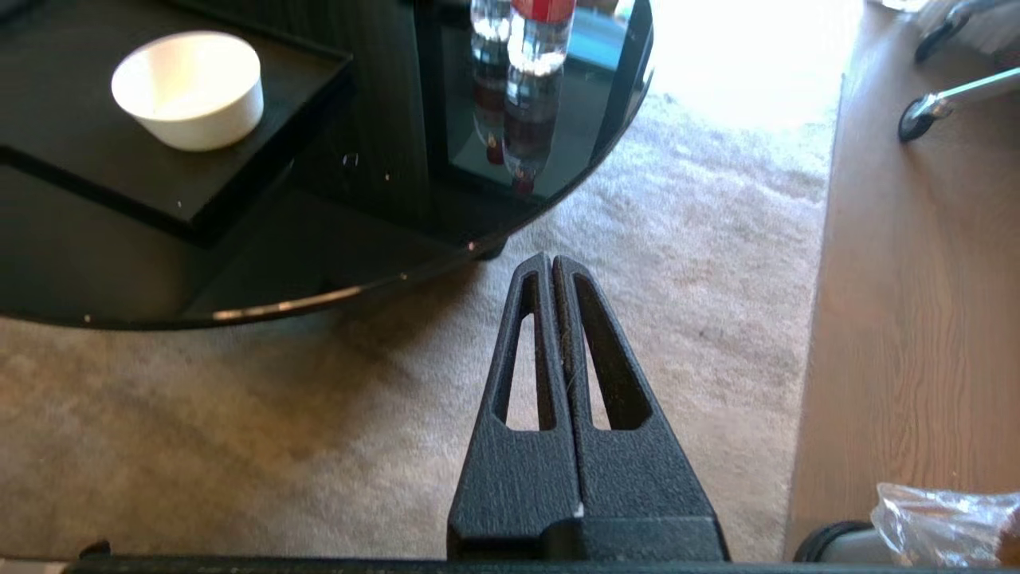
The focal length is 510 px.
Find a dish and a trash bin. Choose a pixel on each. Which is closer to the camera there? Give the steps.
Dish: pixel (188, 88), depth ~ 48.1 cm
Trash bin: pixel (845, 544), depth ~ 67.1 cm
Comparison: 48.1 < 67.1
Closer: dish
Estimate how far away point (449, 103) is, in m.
0.517
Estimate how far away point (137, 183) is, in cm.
42.8
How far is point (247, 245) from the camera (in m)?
0.406
